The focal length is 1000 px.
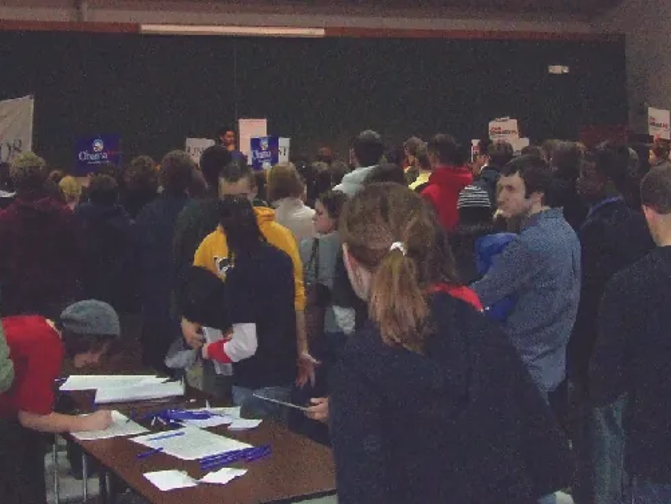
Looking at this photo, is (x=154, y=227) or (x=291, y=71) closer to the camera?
(x=154, y=227)

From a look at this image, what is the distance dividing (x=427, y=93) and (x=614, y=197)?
1003 centimetres

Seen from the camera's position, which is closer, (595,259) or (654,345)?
(654,345)

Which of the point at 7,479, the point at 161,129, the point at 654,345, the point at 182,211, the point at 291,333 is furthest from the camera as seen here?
the point at 161,129

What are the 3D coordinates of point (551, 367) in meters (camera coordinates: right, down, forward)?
(0.75, 0.41, 3.53)

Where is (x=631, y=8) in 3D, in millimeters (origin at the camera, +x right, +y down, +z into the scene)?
(4307, -3540, 14713)

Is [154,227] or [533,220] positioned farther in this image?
[154,227]

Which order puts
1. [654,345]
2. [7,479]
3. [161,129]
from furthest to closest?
[161,129] > [7,479] > [654,345]

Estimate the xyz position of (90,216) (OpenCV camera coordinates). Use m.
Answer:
(-1.27, -0.18, 5.15)

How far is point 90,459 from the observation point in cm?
302

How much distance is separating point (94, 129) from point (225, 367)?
8.87 meters

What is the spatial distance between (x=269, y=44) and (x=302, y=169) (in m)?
6.29

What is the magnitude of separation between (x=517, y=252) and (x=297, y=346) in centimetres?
102

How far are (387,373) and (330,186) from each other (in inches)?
161

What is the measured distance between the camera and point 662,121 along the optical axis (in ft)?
30.0

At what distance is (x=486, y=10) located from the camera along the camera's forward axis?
14.5 m

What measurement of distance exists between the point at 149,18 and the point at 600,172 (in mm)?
9348

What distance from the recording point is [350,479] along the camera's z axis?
1673 millimetres

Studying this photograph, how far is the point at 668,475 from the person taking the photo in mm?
2448

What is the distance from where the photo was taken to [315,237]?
15.2ft

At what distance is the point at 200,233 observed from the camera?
423cm

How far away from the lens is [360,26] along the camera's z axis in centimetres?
1363

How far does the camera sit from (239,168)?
163 inches
